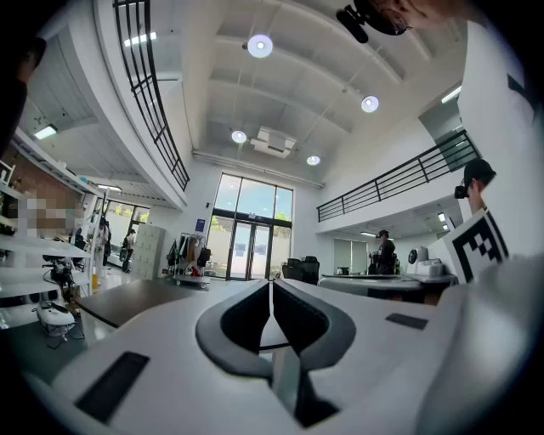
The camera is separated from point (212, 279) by 13.9 ft.
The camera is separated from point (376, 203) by 11.1 ft.
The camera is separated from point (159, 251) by 11.4 ft.
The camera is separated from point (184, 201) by 13.2 ft.
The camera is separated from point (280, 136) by 14.1 ft.
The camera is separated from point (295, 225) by 18.6 ft.
